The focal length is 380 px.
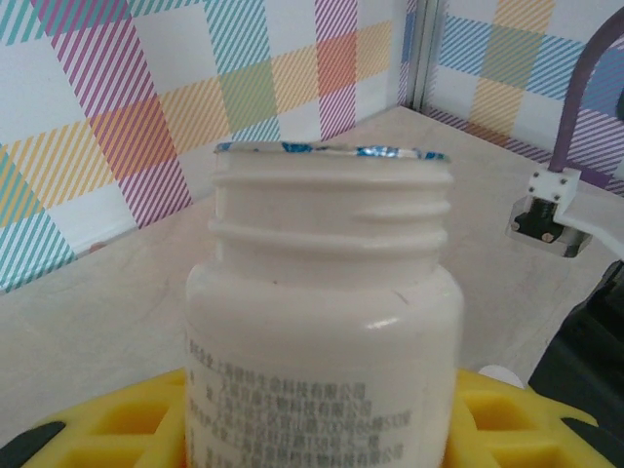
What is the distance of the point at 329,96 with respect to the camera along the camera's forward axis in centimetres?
66.7

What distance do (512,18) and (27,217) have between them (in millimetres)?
762

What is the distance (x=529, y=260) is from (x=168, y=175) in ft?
1.613

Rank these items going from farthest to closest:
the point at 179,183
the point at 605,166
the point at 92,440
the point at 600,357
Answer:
the point at 605,166 > the point at 179,183 > the point at 600,357 > the point at 92,440

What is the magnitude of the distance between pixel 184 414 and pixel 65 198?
49.7cm

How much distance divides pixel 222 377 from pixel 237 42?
546 mm

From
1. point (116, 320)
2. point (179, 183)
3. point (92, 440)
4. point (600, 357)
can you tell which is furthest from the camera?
point (179, 183)

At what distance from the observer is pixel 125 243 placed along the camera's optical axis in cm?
52.5

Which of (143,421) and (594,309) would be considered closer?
(143,421)

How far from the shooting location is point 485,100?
2.333 ft

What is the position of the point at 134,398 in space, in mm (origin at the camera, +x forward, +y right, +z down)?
(69, -31, 30)

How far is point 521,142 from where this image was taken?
2.281 feet

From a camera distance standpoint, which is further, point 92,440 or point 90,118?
point 90,118

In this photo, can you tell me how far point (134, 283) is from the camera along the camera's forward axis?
47.2 cm

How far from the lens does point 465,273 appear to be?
0.457 m

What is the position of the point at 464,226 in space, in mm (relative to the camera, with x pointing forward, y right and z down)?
(517, 214, -12)

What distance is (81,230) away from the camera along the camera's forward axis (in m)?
0.503

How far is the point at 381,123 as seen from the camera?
0.738 meters

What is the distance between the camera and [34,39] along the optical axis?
380 millimetres

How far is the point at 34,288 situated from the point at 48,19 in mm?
307

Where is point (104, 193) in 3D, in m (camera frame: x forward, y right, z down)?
(0.499, -0.265, -0.055)

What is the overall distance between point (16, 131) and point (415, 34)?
665mm

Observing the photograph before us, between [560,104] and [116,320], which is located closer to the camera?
[116,320]
